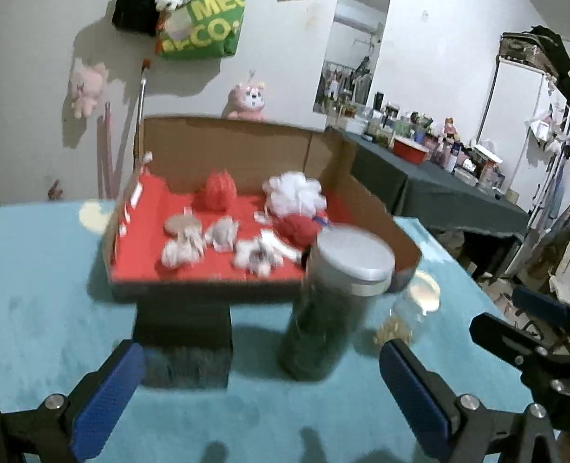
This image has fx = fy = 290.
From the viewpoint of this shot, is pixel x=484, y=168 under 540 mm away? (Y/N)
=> N
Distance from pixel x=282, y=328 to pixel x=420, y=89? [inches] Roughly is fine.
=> approx. 65 in
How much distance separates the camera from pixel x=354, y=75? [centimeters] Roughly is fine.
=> approx. 379 cm
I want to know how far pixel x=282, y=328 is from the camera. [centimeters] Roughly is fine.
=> approx. 26 cm
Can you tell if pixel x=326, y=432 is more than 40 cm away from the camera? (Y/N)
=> N
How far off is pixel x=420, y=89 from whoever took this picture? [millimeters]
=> approx. 1370 mm
